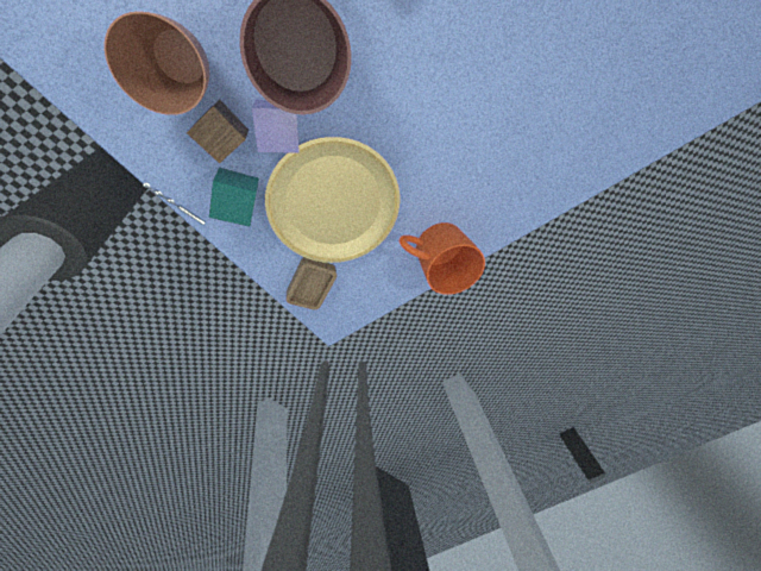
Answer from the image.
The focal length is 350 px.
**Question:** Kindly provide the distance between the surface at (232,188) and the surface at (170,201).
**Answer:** ~3.8 inches.

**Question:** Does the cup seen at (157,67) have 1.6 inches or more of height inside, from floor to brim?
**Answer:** Yes.

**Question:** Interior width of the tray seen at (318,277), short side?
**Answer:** ~1.7 inches.

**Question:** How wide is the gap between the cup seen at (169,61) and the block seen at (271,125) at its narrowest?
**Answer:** ~1.6 inches.

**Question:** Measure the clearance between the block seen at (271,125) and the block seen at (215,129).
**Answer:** ~0.4 inches.

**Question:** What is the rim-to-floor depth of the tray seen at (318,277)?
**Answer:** ~0.5 inches.

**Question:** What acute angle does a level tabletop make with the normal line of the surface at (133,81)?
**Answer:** ~6 degrees.

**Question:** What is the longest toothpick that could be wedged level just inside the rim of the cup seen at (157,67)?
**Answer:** ~2.7 inches.

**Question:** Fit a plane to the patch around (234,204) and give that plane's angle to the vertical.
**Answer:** ~90 degrees.

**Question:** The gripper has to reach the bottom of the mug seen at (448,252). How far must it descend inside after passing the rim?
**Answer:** ~2.7 inches.

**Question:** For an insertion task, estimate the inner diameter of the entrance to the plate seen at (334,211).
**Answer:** ~6.5 inches.

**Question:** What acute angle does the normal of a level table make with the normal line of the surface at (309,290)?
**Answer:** ~0 degrees.

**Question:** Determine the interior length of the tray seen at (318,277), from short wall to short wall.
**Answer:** ~2.7 inches.

